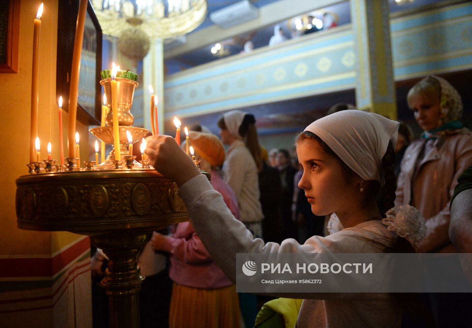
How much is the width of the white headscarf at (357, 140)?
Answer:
~0.18 meters
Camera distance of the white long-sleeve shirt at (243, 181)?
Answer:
~2.67 meters
